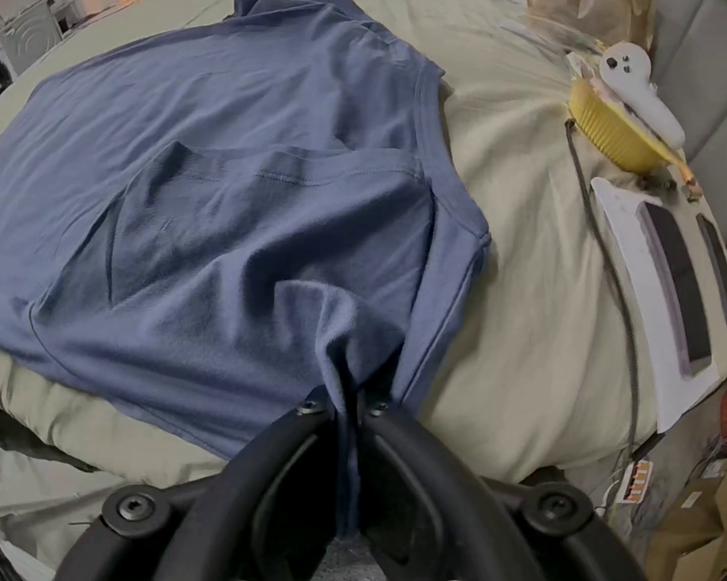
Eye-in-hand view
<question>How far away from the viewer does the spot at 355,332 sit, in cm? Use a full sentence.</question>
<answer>Measured from the camera, the spot at 355,332 is 10.4 cm away.</answer>
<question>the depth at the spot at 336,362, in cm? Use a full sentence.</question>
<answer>Seen from the camera, the spot at 336,362 lies at a depth of 10.5 cm.</answer>
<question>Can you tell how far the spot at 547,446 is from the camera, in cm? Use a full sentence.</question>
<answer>In camera coordinates, the spot at 547,446 has a depth of 11.8 cm.</answer>
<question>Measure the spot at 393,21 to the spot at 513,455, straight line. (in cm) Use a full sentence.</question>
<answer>Between the spot at 393,21 and the spot at 513,455, the distance is 47.9 cm.</answer>
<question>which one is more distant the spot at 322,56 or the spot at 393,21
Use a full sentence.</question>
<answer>Given the spot at 322,56 and the spot at 393,21, the farther one from the lens is the spot at 393,21.</answer>
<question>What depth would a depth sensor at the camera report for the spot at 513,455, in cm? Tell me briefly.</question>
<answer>The scene depth at the spot at 513,455 is 11.6 cm.</answer>
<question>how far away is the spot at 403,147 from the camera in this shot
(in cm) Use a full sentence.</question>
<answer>The camera's distance to the spot at 403,147 comes out to 17.1 cm.</answer>
